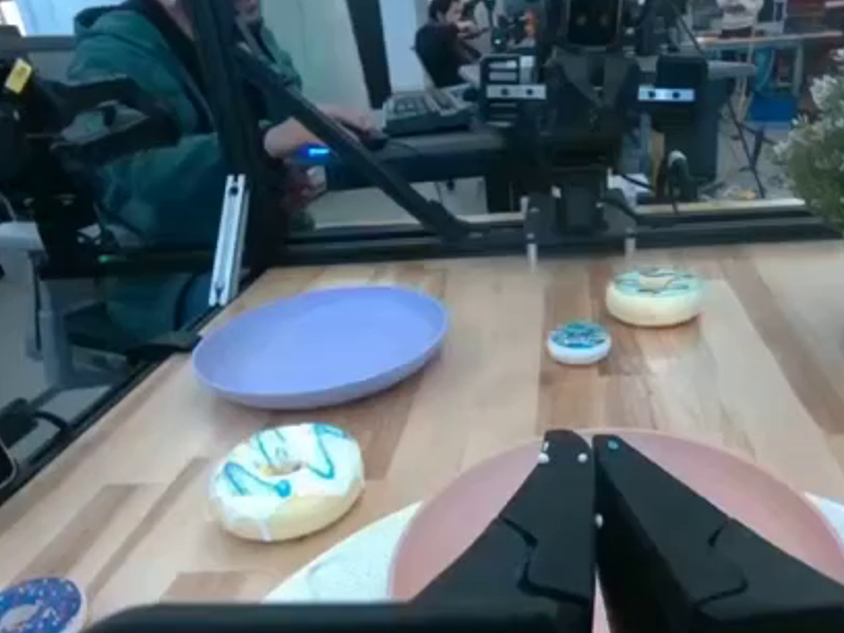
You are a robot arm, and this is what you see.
- forward TCP travel left to the blue-iced donut at [15, 631]: 0.13 m
- forward gap from the jaw tips along the approach axis to the pink plate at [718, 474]: 0.20 m
- horizontal and vertical gripper correction for the pink plate: 0.09 m right, 0.13 m down
- the blue-iced donut at [15, 631] sideways distance from gripper: 0.23 m left
- forward distance from the jaw tips along the approach axis to the pale donut at [286, 483]: 0.21 m
